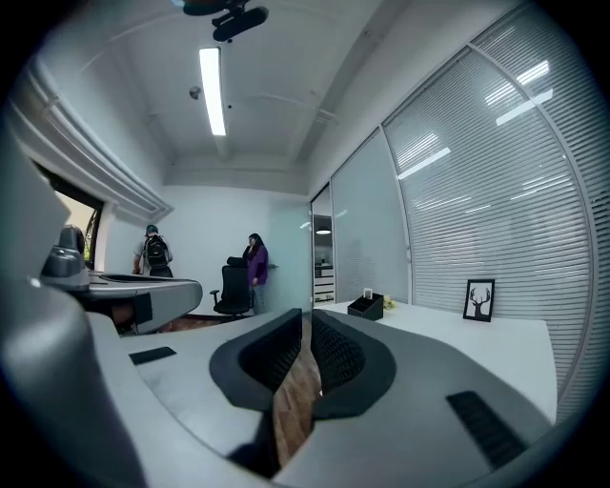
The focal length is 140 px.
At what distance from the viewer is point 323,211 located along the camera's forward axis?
3.012 meters

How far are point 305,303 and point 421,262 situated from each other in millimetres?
2307

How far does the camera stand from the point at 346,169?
167.3 centimetres

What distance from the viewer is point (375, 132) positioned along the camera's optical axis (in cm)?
114.4

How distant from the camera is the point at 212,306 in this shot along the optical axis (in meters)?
2.193

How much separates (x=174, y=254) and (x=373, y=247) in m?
3.136

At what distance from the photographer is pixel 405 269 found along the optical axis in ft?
3.060

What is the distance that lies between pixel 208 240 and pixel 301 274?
185.1 centimetres

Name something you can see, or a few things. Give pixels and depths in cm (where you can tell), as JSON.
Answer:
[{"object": "box", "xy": [367, 306]}, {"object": "black chair", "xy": [233, 285], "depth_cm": 219.0}]

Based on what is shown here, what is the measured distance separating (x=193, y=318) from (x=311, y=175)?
3.628 metres

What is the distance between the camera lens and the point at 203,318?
210.6 centimetres

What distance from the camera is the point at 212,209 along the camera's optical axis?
2376 millimetres

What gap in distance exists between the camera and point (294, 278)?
2681 millimetres

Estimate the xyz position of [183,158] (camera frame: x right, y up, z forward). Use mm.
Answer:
(-2665, 1805, 2297)

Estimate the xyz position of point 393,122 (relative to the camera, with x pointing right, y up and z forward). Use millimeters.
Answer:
(764, 1048, 930)

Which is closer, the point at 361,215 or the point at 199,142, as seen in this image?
the point at 361,215

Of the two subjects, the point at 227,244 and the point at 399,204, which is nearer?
the point at 399,204

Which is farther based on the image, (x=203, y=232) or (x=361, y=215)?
(x=203, y=232)
